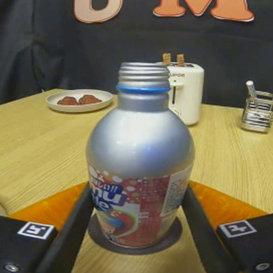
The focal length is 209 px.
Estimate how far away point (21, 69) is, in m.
0.85
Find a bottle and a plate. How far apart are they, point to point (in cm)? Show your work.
Bottle: pixel (139, 162), depth ≈ 9.2 cm
Plate: pixel (79, 99), depth ≈ 62.5 cm
Offset in the image plane ≈ 18.4 cm
Depth offset = 62.5 − 9.2 = 53.3 cm
Straight-line distance = √(offset in the image plane² + depth offset²) = √(18.4² + 53.3²) = 56.4 cm
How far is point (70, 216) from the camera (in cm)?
9.2
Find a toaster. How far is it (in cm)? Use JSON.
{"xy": [186, 92], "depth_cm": 46.7}
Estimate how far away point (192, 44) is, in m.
0.66
